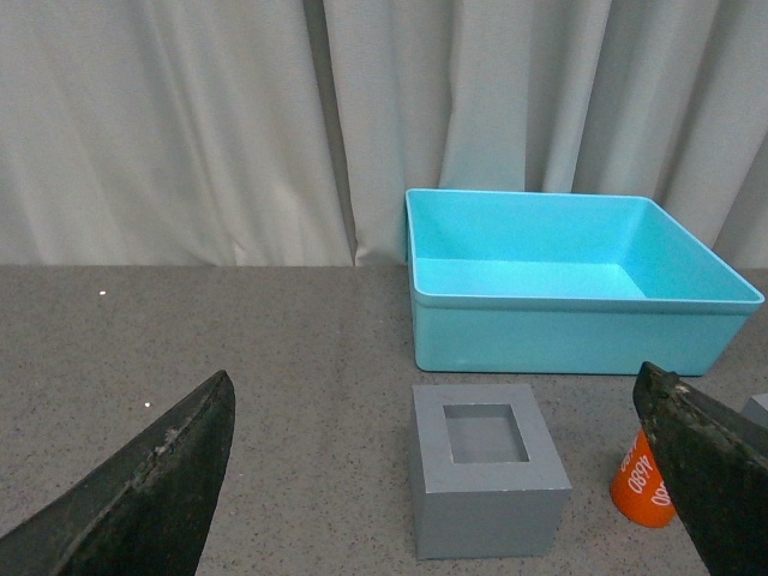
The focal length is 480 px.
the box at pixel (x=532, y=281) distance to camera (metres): 0.629
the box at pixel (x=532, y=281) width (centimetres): 32.2
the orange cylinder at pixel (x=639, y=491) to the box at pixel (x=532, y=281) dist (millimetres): 329
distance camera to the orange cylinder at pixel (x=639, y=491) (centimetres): 34.2
